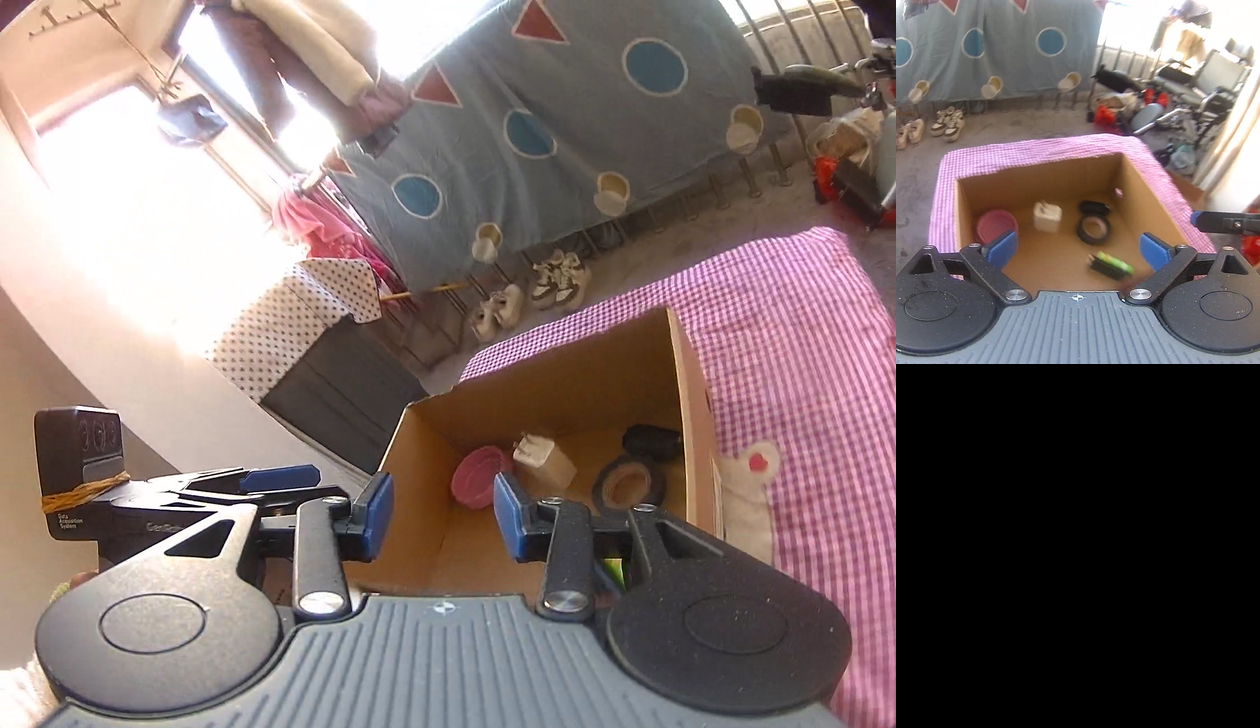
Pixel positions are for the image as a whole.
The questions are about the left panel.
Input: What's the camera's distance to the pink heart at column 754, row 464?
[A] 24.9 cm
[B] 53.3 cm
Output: A
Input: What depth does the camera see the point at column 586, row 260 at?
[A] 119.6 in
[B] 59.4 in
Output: B
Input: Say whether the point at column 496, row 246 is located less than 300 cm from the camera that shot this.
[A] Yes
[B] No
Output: A
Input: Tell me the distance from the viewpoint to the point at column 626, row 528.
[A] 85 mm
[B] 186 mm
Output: A
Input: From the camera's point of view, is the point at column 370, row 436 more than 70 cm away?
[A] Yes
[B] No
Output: A
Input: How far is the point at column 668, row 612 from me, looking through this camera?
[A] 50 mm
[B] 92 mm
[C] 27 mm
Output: A
